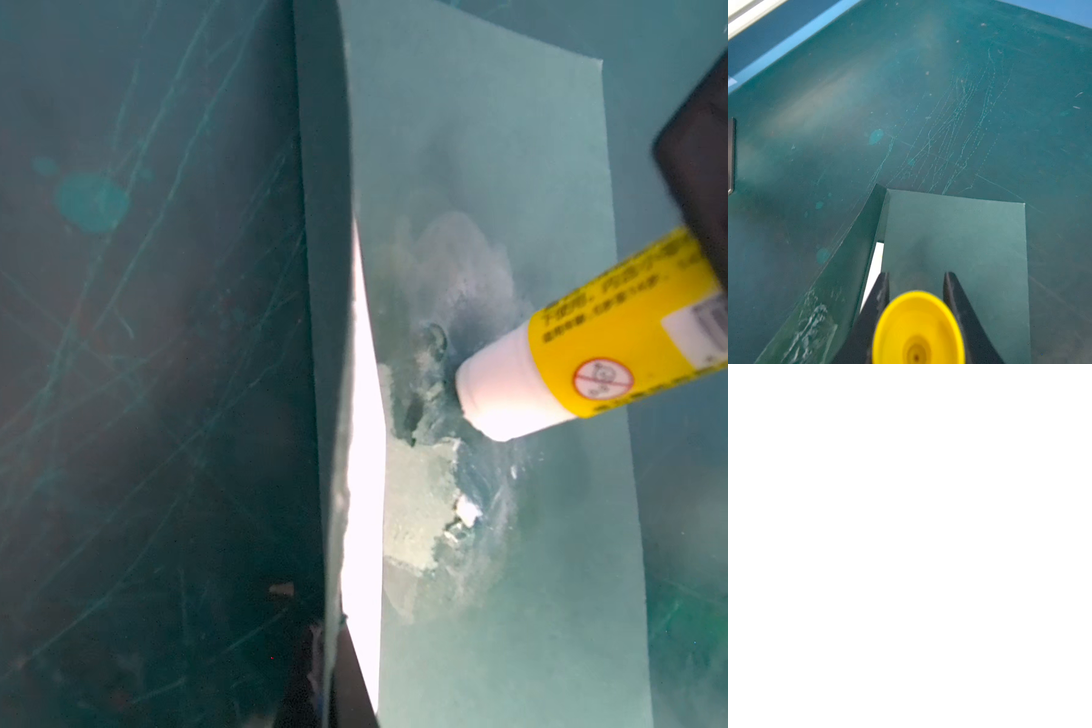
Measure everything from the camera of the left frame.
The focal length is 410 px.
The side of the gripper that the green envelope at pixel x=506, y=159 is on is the right.
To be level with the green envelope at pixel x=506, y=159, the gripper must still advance 7 centimeters.
